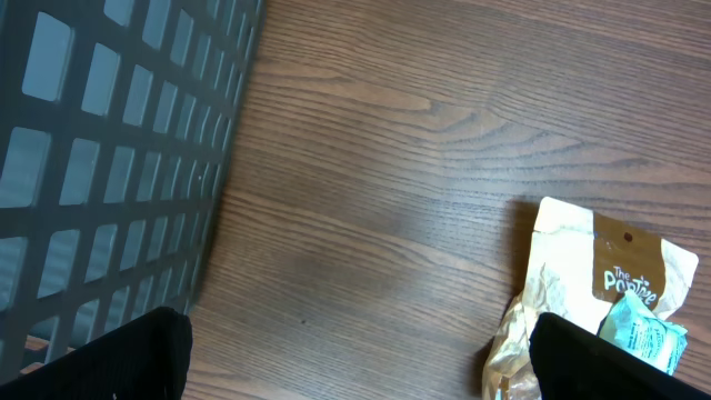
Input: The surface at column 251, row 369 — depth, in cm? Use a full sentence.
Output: The surface at column 251, row 369 sits 32.8 centimeters from the camera.
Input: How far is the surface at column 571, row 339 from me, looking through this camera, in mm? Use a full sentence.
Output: In camera coordinates, the surface at column 571, row 339 has a depth of 79 millimeters.
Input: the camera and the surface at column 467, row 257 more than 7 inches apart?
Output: yes
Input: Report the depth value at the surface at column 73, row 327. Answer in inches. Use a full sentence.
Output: The depth of the surface at column 73, row 327 is 6.1 inches.
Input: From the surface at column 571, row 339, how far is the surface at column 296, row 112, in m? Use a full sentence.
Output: The vector from the surface at column 571, row 339 to the surface at column 296, row 112 has a length of 0.284 meters.
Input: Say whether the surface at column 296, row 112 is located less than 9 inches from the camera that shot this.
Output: no
